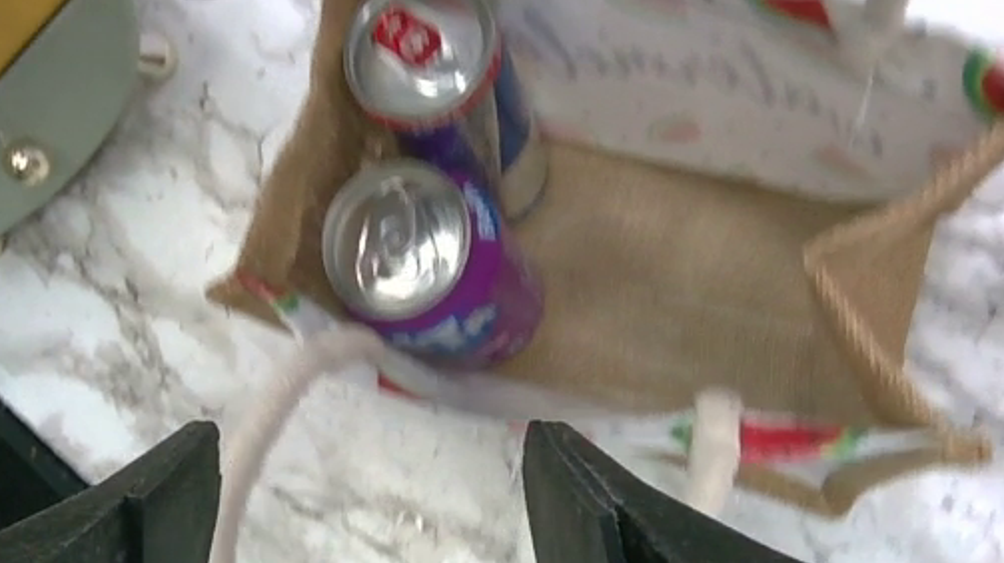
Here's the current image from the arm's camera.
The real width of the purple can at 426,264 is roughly 6.2cm.
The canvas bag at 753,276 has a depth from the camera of 33.2cm.
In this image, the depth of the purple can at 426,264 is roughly 26.4cm.
